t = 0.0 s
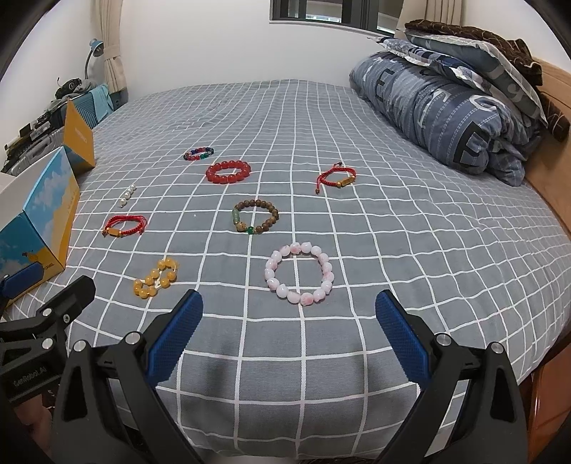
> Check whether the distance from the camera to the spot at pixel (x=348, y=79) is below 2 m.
yes
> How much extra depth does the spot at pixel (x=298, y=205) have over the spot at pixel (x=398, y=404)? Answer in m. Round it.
0.18 m
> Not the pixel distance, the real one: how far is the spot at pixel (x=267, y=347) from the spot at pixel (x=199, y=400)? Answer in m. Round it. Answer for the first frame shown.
0.07 m
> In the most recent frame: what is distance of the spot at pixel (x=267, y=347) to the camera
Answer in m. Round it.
0.16 m
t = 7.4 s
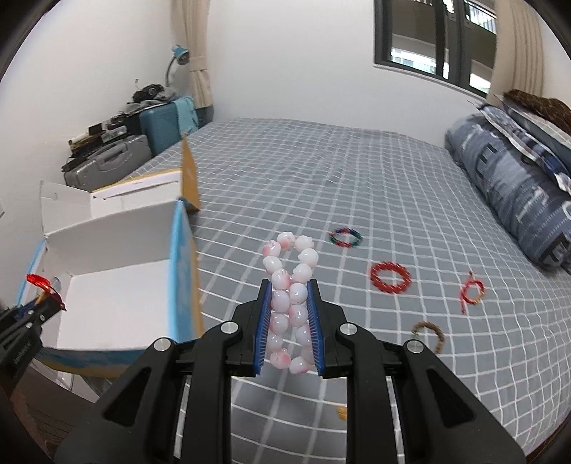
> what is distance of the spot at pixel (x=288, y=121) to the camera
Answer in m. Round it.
1.12 m
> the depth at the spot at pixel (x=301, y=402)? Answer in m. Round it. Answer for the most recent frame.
0.20 m
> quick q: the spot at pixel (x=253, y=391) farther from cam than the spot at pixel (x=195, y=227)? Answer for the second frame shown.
no
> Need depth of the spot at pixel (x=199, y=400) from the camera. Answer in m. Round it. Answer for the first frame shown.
0.12 m
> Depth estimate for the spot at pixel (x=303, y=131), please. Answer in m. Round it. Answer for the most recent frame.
1.04 m
